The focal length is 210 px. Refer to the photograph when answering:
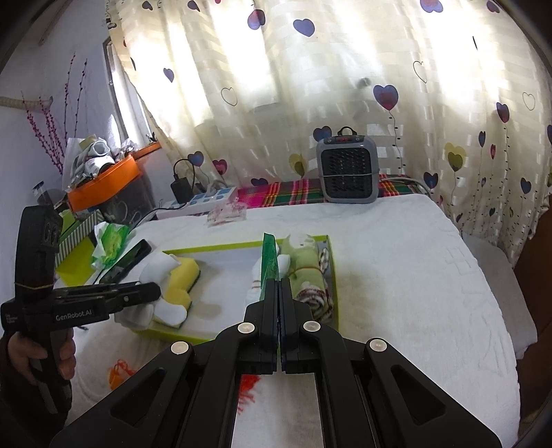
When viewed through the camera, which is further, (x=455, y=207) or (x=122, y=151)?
(x=122, y=151)

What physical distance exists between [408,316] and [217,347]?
0.211 m

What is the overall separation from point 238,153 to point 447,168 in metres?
0.567

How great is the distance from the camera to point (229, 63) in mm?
390

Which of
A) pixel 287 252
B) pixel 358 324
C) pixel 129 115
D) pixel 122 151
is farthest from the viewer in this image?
pixel 129 115

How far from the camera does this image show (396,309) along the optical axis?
7.67 inches

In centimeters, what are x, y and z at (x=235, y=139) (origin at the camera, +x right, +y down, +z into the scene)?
(-9.8, -23.3, 49.8)

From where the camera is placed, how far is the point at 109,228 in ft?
1.476

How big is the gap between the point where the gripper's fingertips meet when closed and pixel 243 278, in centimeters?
16.6

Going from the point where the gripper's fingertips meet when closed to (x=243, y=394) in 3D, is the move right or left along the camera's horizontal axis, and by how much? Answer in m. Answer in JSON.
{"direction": "left", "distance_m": 0.031}

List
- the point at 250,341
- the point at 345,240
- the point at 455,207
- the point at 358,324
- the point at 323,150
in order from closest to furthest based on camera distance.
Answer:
the point at 250,341 < the point at 358,324 < the point at 345,240 < the point at 323,150 < the point at 455,207

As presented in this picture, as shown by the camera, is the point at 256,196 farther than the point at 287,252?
Yes

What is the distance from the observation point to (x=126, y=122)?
0.559 metres

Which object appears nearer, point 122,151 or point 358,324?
point 358,324

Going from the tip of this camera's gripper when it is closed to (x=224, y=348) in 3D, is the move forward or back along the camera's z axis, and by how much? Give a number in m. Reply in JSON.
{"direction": "back", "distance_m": 0.065}

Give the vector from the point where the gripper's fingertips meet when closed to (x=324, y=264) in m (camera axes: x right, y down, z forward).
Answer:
(0.058, 0.003, 0.118)

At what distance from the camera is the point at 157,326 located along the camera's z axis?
23.8cm

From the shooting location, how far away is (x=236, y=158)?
540 millimetres

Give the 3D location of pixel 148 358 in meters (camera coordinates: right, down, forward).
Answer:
(-0.162, 0.165, 0.202)

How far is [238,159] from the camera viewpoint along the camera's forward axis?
1.772 ft

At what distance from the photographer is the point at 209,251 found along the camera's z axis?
0.318 meters

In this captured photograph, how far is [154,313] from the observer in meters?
0.176

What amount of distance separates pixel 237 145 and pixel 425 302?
51.7 cm

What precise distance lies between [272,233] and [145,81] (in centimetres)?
54.9

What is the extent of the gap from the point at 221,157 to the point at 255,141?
12.1 cm

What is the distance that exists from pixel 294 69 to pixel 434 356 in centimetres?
54.6

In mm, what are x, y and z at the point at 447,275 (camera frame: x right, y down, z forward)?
(225, 58, 202)
